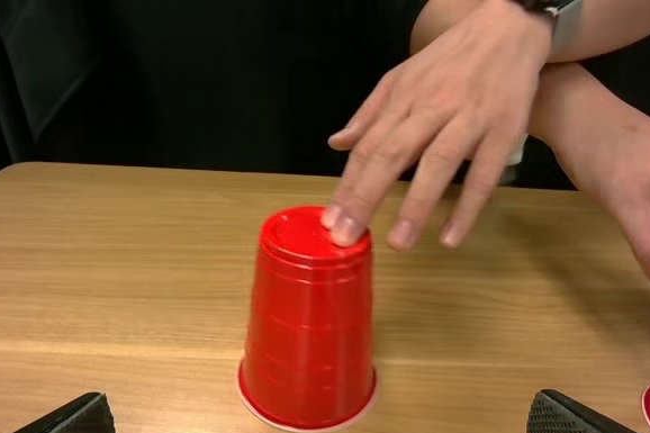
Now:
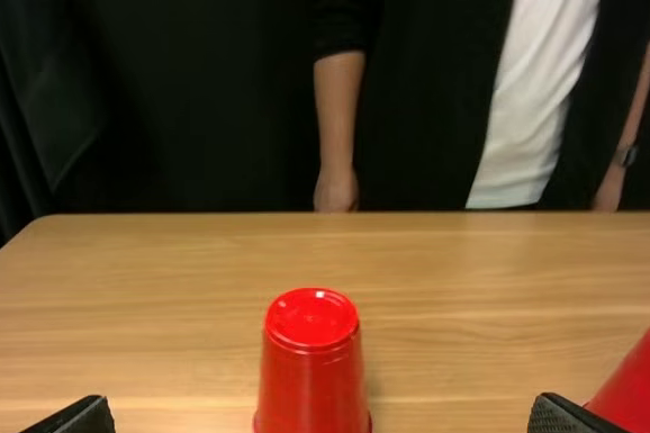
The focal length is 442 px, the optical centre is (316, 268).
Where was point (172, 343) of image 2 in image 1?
[151, 287]
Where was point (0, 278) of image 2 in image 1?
out of view
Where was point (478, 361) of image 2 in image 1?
[495, 323]
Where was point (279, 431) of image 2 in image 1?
[269, 372]
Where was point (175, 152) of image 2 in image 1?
[170, 103]
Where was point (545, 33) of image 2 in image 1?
out of view
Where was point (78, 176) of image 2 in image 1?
[63, 123]
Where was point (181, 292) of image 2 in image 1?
[166, 239]
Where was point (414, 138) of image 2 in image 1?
hidden
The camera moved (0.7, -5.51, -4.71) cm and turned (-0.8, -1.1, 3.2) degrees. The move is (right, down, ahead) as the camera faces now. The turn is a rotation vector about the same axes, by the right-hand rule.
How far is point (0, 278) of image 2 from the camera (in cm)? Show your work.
Match in image 1: out of view, so can't triangulate
Estimated depth ≈ 51.6 cm
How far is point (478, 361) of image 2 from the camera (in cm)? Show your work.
Match in image 1: (495, 323)
Lens distortion: small
Corrected for the turn = (495, 323) rotated by (0.8, 1.1, -3.2) degrees = (507, 307)
Shift in y = 307 - 361 = -54 px
Pixels from centre = 307 - 268 = 39 px
Depth = (focal length × move down - pixels from centre × move ahead) / shift = (442 × (-5.51) - 39 × (-4.71)) / (-54) = (-2435.42 - (-183.69)) / (-54) = -2251.73 / (-54) = 41.7 cm
